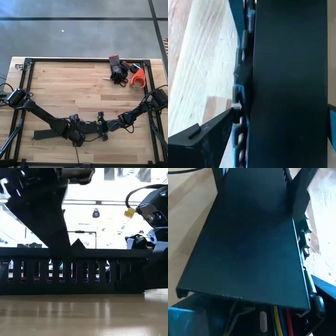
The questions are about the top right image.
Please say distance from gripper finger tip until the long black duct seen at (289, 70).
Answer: Close to 31 mm.
